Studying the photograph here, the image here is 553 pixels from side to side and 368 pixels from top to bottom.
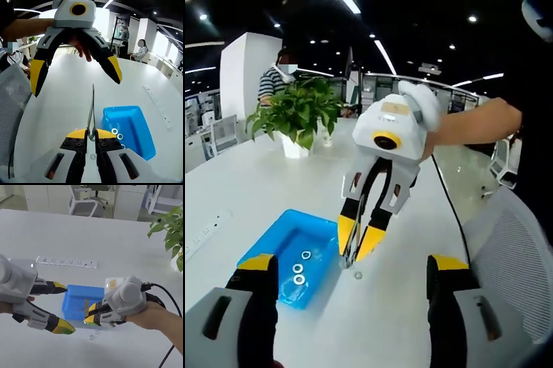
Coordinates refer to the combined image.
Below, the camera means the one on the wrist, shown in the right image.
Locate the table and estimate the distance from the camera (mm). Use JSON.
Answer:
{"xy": [218, 184], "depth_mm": 399}

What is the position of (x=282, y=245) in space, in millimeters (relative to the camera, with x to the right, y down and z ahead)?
(-167, 121, 267)

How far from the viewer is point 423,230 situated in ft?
1.17

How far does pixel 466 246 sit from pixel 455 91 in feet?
20.51

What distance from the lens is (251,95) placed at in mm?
2062

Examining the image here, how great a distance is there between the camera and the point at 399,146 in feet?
0.49

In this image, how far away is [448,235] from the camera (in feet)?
1.13

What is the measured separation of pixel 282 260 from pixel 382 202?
0.22 metres

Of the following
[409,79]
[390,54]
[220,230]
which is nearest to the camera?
[220,230]

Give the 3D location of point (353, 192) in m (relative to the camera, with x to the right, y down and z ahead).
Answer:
(-0.018, 0.009, 0.187)

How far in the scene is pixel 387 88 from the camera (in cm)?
518.1

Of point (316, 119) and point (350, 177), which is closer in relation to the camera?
point (350, 177)

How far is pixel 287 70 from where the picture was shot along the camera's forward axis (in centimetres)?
109.9

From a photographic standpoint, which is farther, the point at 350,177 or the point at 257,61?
the point at 257,61

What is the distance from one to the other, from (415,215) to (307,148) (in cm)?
43.8

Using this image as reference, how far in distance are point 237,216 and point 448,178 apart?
106.68 inches

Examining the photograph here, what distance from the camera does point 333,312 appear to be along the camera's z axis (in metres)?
0.18

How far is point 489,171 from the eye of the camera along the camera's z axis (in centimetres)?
303.2

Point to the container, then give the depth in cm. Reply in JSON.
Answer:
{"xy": [274, 244], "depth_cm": 25.2}
